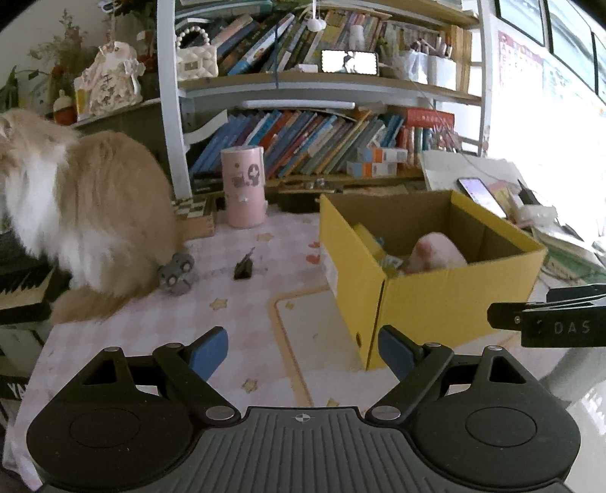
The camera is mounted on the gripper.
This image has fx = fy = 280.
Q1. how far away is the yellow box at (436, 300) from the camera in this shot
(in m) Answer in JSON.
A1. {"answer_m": 0.238}

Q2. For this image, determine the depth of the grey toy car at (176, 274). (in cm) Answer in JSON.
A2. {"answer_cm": 37.8}

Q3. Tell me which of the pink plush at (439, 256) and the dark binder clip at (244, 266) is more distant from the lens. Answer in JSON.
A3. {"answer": "dark binder clip"}

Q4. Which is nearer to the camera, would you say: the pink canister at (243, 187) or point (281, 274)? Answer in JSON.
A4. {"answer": "point (281, 274)"}

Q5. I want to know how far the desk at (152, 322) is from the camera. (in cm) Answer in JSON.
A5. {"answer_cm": 34.5}

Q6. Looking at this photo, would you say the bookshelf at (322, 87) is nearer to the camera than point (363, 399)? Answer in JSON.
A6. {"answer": false}

